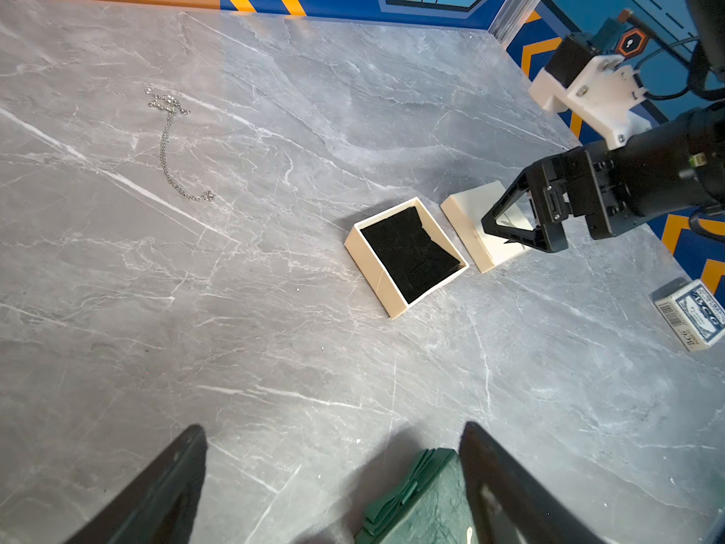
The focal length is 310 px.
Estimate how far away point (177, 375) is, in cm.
21.8
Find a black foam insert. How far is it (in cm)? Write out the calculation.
Location: (415, 261)
Edges: (390, 216), (435, 285)
Span in the image = sqrt((435 - 390)**2 + (285 - 216)**2) = 82 px
Physical span ~ 7.5 cm
Distance = focal length * physical span / span in the image = 310 * 7.5 / 82 = 28.4 cm
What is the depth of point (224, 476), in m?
0.20
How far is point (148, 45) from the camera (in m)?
0.34
